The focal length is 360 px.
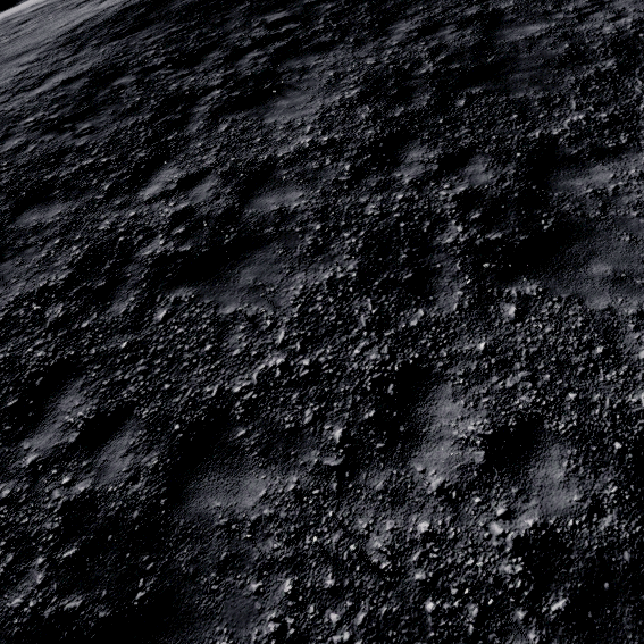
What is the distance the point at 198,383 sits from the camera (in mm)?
4025

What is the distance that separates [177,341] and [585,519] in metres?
4.36

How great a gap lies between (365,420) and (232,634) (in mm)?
2065

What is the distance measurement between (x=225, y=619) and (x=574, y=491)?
3.10 meters

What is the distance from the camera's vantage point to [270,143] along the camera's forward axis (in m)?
6.32

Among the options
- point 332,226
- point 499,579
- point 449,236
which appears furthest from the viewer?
point 332,226

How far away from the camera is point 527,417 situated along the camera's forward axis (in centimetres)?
345

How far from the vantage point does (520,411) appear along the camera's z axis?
3486mm

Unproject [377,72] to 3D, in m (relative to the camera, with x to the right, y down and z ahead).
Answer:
(1.04, -4.70, 7.04)

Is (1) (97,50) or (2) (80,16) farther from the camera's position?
(2) (80,16)

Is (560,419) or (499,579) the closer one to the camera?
(499,579)

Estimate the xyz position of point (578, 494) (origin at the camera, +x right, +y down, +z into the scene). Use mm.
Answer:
(2149, 1453, 3074)

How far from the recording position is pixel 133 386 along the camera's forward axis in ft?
13.4

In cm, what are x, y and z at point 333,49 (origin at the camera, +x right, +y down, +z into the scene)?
(22, -565, 774)

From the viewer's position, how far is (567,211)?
474 cm

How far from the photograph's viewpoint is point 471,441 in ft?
11.1

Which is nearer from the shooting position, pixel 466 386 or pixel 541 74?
pixel 466 386

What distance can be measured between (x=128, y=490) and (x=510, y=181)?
599cm

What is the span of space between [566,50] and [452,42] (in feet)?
6.42

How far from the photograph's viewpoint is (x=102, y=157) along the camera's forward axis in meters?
6.82

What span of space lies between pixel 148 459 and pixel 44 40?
45.5 ft

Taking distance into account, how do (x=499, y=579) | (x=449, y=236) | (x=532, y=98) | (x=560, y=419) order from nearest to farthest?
(x=499, y=579), (x=560, y=419), (x=449, y=236), (x=532, y=98)

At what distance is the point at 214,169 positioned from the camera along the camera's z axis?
6126 millimetres
